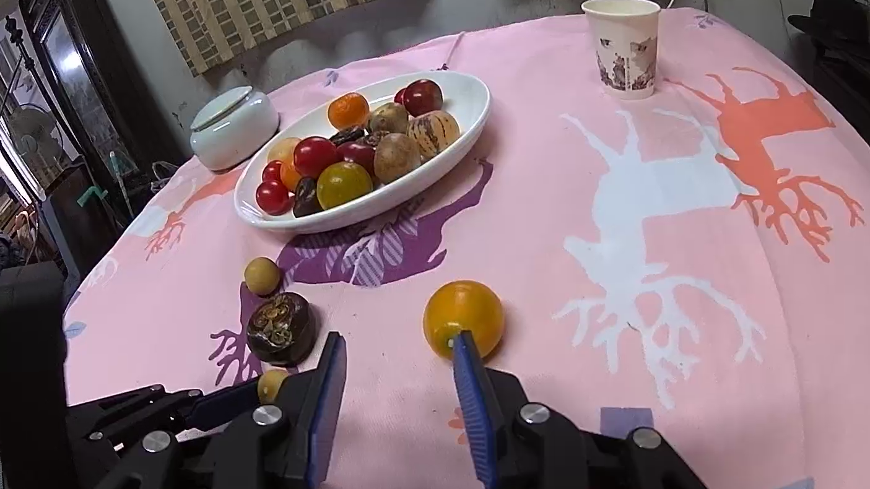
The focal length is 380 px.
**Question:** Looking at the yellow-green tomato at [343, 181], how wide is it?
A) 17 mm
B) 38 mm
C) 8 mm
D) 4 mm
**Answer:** B

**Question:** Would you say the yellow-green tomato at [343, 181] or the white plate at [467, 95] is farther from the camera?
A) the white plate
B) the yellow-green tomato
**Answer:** A

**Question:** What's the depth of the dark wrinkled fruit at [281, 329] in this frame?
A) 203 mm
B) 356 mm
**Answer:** A

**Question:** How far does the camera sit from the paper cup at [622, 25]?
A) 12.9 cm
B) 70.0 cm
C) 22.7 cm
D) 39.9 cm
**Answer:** C

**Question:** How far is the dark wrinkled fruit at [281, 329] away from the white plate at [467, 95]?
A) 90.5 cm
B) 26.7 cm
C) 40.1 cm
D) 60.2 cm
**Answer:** B

